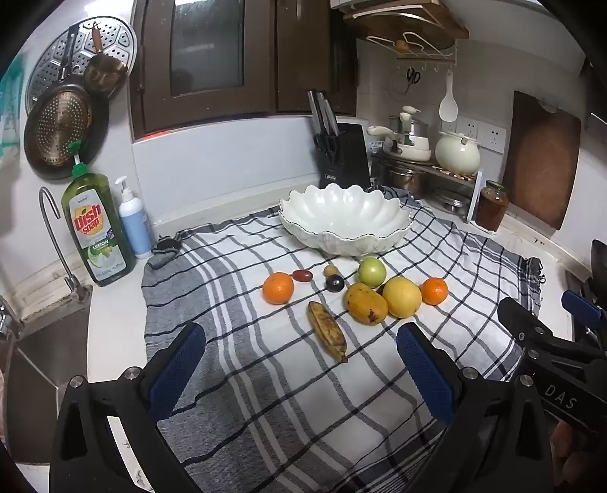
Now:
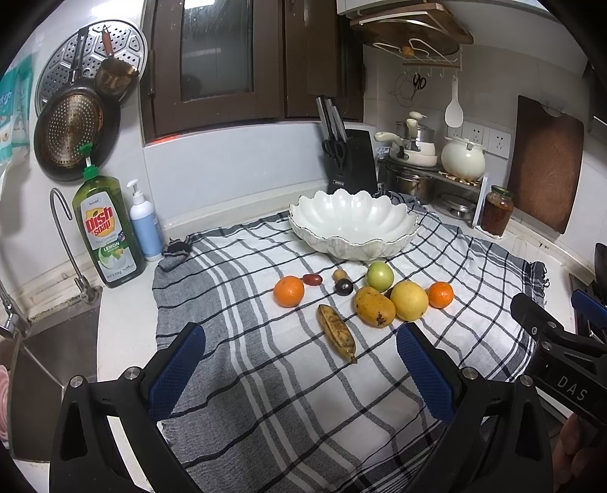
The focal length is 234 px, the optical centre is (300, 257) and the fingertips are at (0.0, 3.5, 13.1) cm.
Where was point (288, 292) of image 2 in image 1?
[277, 289]
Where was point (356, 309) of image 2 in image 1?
[347, 306]
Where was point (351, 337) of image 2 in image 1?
[342, 335]
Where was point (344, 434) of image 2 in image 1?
[335, 436]
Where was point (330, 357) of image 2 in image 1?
[320, 355]
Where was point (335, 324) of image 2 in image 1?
[325, 322]
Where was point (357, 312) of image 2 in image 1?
[348, 309]
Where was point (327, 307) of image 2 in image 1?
[317, 304]
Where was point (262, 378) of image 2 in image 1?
[250, 378]
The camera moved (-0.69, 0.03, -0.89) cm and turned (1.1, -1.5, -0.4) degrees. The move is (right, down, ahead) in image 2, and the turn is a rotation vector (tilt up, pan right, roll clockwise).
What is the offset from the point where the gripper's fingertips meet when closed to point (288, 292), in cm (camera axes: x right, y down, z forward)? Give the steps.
In image 1: (277, 289)
Lens distortion: small
Without the rotation = (277, 289) rotated by (-1.1, 1.5, 0.4) degrees = (283, 293)
Parallax in x = 283 - 288 = -5 px, too small to triangulate
Estimated depth ~ 33.2 cm
Right of the camera = (x - centre x) * depth / focal length = (288 - 300) * 33.2 / 234 = -1.7 cm
Down from the camera = (y - centre y) * depth / focal length = (292 - 257) * 33.2 / 234 = 5.0 cm
From the fingertips = (right, down, depth) - fingertips = (-1.7, 5.0, 33.2) - (0.0, 3.5, 13.1) = (-1.7, 1.5, 20.1) cm
If I closed now, would that point be between the fingertips? no
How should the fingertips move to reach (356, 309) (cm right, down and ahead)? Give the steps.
In image 1: (347, 306)
Lens distortion: small
Without the rotation = (347, 306) rotated by (-1.1, 1.5, 0.4) degrees = (353, 311)
Parallax in x = 353 - 356 = -3 px, too small to triangulate
Estimated depth ~ 32.4 cm
Right of the camera ~ 7.9 cm
Down from the camera ~ 7.5 cm
From the fingertips = (right, down, depth) - fingertips = (7.9, 7.5, 32.4) - (0.0, 3.5, 13.1) = (7.9, 4.0, 19.3) cm
If I closed now, would that point be between the fingertips? no
